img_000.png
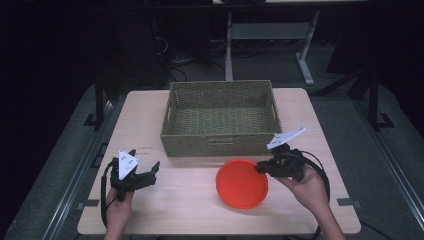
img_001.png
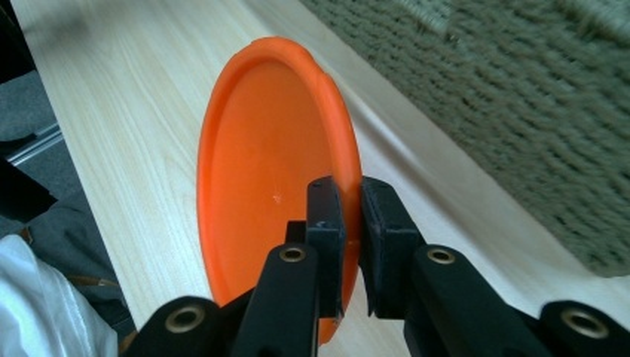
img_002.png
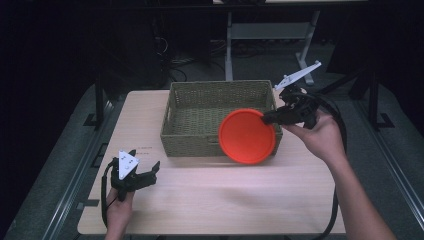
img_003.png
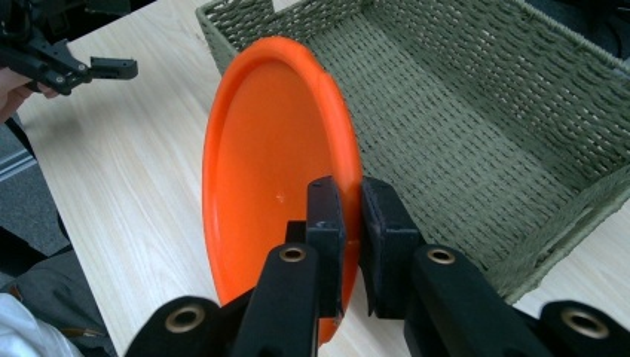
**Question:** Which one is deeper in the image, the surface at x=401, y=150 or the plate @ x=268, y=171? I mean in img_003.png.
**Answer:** the surface at x=401, y=150

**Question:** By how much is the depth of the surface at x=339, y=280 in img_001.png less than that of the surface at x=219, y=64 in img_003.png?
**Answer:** 31.5 centimetres

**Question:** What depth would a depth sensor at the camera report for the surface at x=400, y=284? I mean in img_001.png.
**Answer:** ~7.5 centimetres

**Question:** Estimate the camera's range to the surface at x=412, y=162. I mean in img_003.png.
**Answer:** ~37.7 centimetres

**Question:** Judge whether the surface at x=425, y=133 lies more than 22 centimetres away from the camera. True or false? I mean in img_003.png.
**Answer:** true

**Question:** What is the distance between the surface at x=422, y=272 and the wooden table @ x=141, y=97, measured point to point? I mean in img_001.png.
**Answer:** ~30.5 centimetres

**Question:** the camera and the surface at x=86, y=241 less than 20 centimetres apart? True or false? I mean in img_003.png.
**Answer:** false

